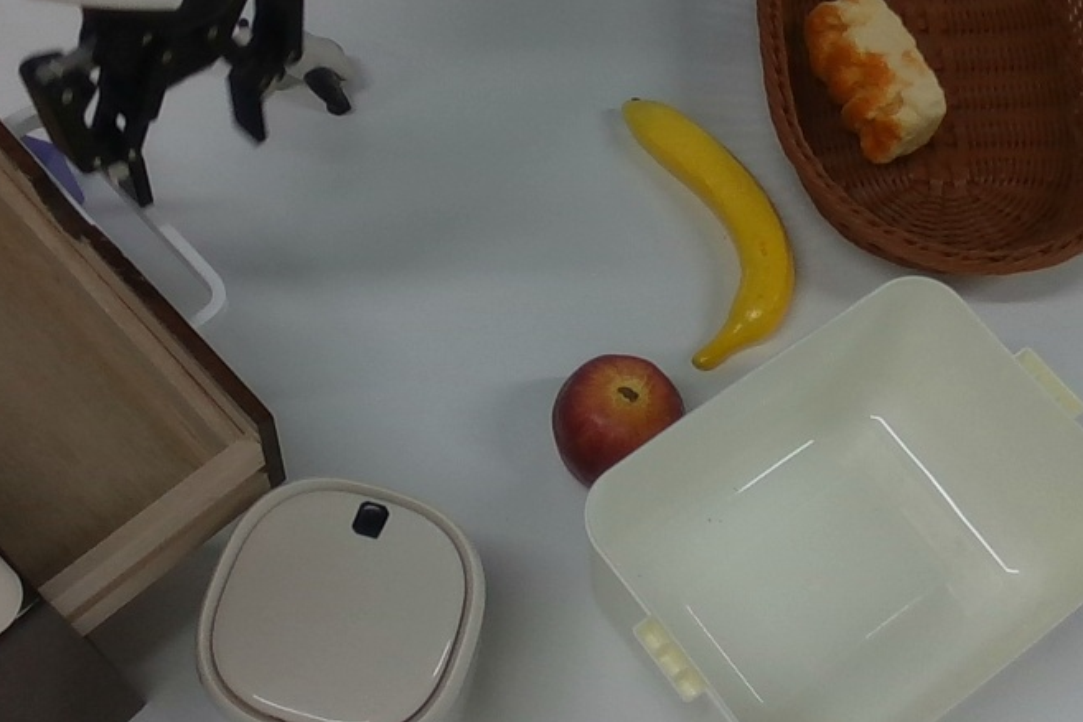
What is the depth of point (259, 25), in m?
0.737
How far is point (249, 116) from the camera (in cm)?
75.7
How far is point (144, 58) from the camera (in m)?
0.669
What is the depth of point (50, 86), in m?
0.645
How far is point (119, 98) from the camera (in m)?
0.689
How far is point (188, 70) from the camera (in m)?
0.695
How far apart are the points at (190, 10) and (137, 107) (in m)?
0.070
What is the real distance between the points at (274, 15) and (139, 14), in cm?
10.2
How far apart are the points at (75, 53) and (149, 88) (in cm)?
3.7
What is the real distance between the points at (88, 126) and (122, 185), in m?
0.056
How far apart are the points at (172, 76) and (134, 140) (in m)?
0.041
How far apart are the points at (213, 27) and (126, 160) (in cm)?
8.0
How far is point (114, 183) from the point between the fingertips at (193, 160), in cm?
4.5
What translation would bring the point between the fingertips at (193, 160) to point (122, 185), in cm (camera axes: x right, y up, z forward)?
-2.6, -1.7, -3.6
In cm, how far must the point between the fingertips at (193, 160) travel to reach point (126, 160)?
5.9
